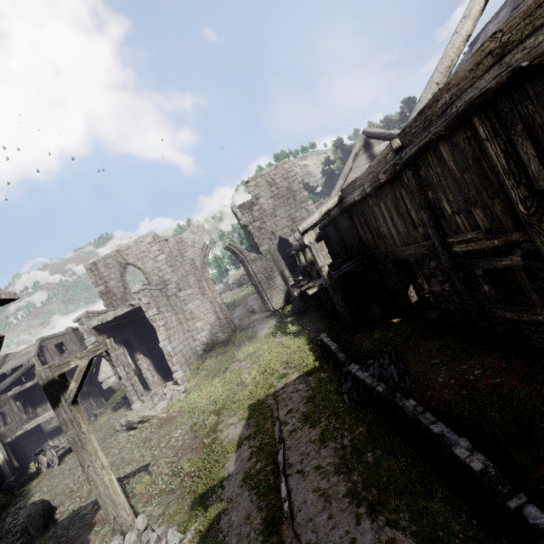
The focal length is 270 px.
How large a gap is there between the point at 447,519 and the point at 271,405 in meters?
5.95

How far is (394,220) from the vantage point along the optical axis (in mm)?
8805

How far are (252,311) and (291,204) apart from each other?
10213 millimetres

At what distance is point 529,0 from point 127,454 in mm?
16873

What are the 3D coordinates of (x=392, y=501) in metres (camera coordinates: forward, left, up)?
(4.47, -1.98, -3.78)

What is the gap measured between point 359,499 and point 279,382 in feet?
19.6

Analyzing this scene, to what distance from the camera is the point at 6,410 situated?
19203 mm

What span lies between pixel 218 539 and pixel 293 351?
782 centimetres

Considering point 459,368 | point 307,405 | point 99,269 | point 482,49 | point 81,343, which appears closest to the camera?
point 482,49

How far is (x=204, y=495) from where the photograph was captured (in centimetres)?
657

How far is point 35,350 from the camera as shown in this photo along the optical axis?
21.5 metres

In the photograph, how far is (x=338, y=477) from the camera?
17.6 ft

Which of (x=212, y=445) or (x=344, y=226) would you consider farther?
(x=344, y=226)

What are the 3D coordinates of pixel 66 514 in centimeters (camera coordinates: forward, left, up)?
(961, 725, -857)

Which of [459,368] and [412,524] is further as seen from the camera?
[459,368]

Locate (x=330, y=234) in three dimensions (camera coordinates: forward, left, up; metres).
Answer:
(15.86, -3.39, 2.21)

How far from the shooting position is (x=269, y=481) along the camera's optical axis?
236 inches

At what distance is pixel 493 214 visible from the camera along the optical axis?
541 cm

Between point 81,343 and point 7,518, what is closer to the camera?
point 7,518

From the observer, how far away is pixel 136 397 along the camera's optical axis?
661 inches

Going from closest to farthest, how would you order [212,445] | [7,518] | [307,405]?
[307,405] → [212,445] → [7,518]

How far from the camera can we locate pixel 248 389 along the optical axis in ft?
36.0

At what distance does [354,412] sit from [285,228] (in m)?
18.1
